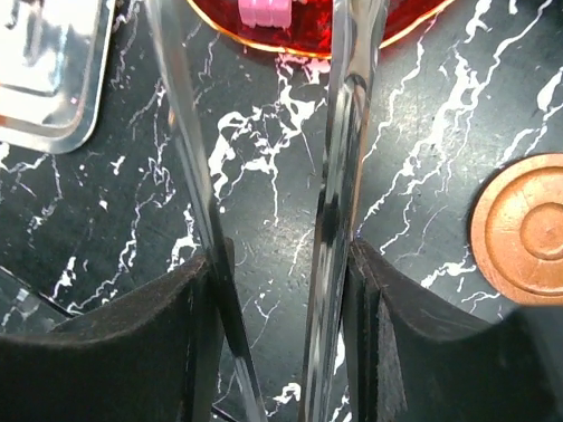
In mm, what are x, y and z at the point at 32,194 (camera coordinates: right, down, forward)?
(-203, -14, 371)

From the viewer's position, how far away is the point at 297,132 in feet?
1.062

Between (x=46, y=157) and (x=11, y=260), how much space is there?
0.308 feet

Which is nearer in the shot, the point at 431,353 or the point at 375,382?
the point at 431,353

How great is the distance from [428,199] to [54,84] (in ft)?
0.996

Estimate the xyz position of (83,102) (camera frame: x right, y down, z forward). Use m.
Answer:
(-0.154, -0.085, 0.347)

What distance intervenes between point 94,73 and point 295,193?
181 mm

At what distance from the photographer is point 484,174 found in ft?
0.993

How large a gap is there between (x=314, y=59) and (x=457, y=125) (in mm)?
113

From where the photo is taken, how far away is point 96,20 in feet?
1.113

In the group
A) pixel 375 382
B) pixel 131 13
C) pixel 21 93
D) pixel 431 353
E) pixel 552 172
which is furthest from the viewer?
pixel 21 93

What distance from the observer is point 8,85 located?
36.2 centimetres

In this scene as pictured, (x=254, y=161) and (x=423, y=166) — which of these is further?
(x=254, y=161)

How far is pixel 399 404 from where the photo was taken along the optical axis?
0.067m

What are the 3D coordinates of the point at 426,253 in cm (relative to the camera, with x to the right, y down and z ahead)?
(10.6, 3.2, 31.8)

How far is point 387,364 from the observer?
0.248ft

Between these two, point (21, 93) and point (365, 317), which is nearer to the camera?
point (365, 317)

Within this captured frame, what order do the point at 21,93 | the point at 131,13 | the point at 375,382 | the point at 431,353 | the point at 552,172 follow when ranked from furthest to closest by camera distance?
the point at 21,93, the point at 131,13, the point at 552,172, the point at 375,382, the point at 431,353

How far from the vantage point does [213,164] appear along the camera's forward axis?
33.9cm

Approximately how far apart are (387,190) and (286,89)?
10.4 centimetres

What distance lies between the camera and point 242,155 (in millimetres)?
334

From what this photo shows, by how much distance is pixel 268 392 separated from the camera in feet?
1.165

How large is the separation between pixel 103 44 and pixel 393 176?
0.242 metres
